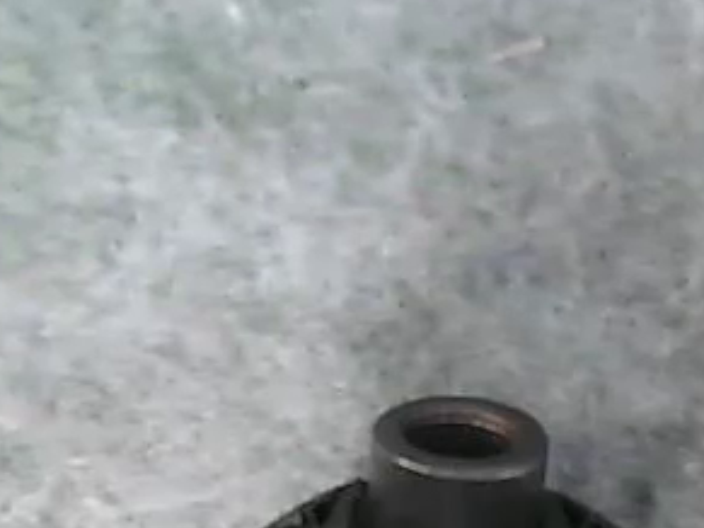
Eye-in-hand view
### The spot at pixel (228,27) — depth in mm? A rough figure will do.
120 mm.

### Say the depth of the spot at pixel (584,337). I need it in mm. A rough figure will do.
120 mm.

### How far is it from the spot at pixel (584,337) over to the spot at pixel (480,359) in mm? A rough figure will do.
12 mm.

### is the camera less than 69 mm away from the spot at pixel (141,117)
Nope.

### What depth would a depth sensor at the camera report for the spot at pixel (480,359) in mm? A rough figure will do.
122 mm.

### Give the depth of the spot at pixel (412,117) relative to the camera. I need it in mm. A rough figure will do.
119 mm.

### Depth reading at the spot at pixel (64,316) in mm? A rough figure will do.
129 mm.

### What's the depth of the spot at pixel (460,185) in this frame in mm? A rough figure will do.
119 mm.

